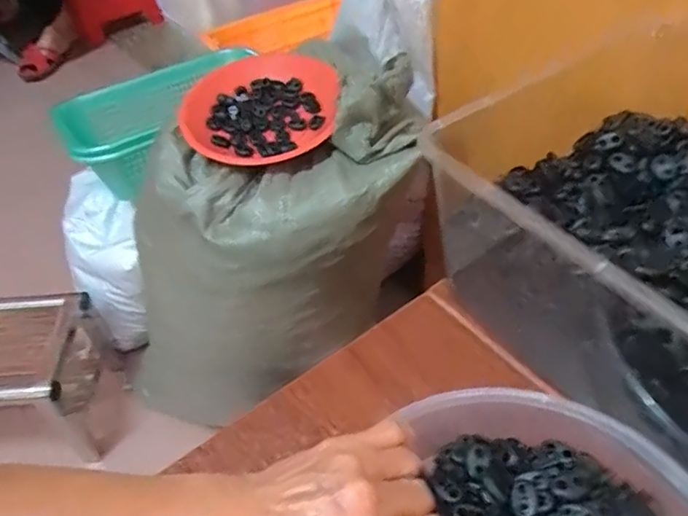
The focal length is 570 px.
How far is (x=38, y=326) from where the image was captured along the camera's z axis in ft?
2.945

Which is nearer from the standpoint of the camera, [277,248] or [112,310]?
[277,248]

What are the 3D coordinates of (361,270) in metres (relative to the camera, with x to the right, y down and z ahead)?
(0.021, 0.015, 0.672)

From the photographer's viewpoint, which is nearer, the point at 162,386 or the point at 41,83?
the point at 162,386

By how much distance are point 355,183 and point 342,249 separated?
7.3 cm

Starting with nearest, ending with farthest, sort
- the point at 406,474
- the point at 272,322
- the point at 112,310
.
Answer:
the point at 406,474 < the point at 272,322 < the point at 112,310

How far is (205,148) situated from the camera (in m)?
0.635

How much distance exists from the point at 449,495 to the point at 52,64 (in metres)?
1.812

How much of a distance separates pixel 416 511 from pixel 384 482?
0.024 m

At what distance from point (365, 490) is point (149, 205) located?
0.484m

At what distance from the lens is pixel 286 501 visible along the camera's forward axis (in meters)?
0.263

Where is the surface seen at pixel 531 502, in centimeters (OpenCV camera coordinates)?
(10.5, 13.7, 31.6)

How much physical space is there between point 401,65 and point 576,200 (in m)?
0.253

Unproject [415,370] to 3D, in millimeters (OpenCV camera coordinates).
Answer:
(53, 85, 425)

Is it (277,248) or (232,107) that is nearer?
(277,248)

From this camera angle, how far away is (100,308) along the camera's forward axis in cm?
95.6

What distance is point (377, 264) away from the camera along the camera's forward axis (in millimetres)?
679

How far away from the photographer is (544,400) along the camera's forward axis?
1.125ft

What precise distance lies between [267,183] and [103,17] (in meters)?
1.367

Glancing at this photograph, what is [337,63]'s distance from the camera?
0.613 meters

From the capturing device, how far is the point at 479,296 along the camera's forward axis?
41.5 centimetres

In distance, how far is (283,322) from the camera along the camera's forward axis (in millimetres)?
666

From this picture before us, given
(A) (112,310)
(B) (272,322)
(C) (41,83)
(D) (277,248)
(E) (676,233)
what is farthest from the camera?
(C) (41,83)
